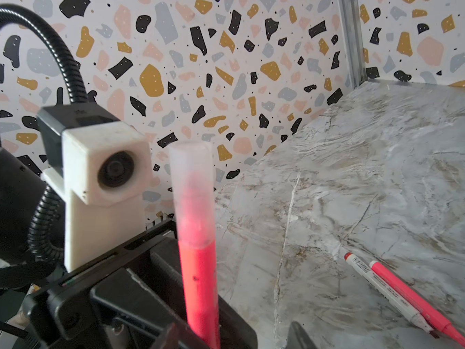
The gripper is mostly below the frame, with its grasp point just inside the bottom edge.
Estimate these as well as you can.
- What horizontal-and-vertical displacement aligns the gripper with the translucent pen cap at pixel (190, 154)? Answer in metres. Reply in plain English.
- 0.01m to the left and 0.07m up, then it's aligned.
